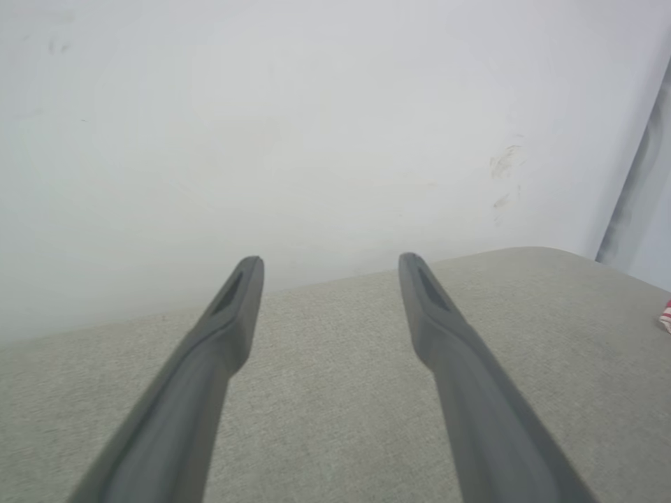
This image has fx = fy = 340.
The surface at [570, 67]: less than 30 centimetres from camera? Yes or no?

No.

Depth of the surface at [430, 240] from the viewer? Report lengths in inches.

27.5 inches.

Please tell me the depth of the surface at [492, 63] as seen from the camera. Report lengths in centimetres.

60.1 centimetres.

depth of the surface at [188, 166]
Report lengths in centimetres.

46.6 centimetres.

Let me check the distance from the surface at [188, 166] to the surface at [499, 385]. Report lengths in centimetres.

48.5 centimetres.

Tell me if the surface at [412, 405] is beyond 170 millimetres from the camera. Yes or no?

Yes.

